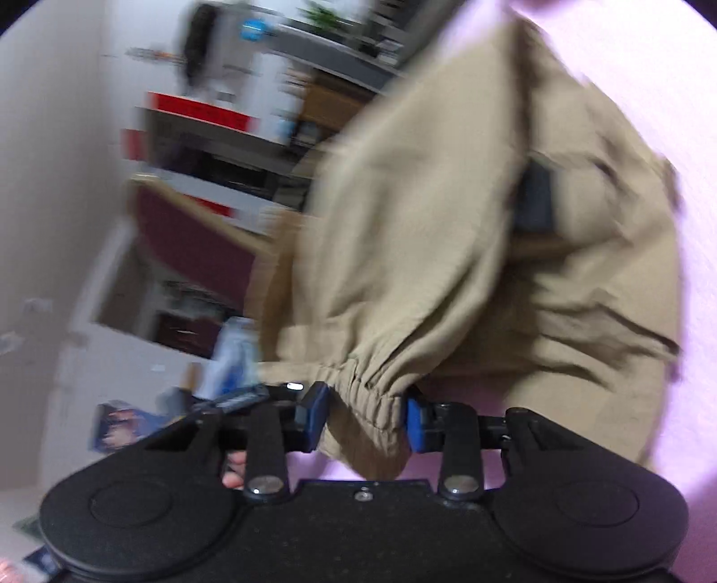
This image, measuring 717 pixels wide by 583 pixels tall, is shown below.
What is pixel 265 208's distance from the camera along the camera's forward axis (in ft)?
11.72

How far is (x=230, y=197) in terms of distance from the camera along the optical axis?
344.4cm

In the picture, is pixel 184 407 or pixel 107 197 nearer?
pixel 184 407

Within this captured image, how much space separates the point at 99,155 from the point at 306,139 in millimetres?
2473

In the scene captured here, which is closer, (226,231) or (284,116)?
(226,231)

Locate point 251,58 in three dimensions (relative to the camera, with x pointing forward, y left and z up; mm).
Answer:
(1916, 880, 1940)

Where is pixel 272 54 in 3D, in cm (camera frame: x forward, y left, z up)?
(189.3, 70.1, 192.6)

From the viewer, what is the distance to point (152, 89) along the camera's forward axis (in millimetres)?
2076

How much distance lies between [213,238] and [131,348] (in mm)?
3469

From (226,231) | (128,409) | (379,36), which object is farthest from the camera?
(128,409)

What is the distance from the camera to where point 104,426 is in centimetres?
265.7

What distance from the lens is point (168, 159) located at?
299.5cm

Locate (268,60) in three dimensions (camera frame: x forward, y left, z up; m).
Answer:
(1.939, 0.741, 1.902)

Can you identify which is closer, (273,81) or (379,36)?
(379,36)

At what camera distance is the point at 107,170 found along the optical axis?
279.3cm

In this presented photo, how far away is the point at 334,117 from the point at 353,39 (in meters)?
0.61

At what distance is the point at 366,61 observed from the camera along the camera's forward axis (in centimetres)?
180.5

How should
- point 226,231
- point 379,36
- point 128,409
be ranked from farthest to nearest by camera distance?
point 128,409
point 379,36
point 226,231

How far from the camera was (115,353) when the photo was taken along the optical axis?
3028 millimetres

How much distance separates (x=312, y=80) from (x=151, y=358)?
128.49 inches

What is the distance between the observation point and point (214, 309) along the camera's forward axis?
5.23 m

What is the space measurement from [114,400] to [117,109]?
3112mm

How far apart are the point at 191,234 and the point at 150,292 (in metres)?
5.44
